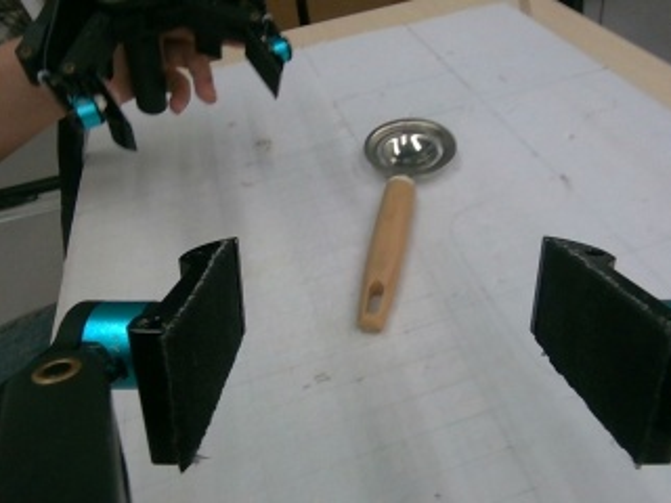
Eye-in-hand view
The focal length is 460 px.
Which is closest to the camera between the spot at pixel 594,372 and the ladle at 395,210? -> spot at pixel 594,372
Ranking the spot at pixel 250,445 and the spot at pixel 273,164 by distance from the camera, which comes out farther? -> spot at pixel 273,164
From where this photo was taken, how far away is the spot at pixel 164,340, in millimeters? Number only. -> 67
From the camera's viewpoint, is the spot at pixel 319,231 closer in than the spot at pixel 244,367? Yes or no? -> no
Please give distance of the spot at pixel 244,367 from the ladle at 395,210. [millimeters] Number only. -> 142
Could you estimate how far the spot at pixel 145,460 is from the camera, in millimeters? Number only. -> 239
